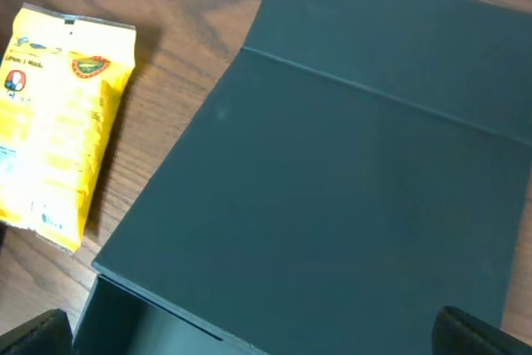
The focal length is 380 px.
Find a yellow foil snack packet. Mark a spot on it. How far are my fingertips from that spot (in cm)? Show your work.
Where the fingertips would meet: pixel (245, 338), depth ≈ 9.5 cm
Yellow foil snack packet: pixel (69, 62), depth ≈ 27.9 cm
Ahead = object depth - fingertip depth = 27.9 - 9.5 = 18.4 cm
Right of the fingertips ≈ -13.1 cm
Down from the fingertips ≈ -13.6 cm
Total distance = √(ahead² + right² + down²) = √(18.4² + (-13.1)² + (-13.6)²) = 26.4 cm
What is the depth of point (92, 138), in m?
0.27
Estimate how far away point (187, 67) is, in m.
0.28
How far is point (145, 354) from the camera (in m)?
0.28
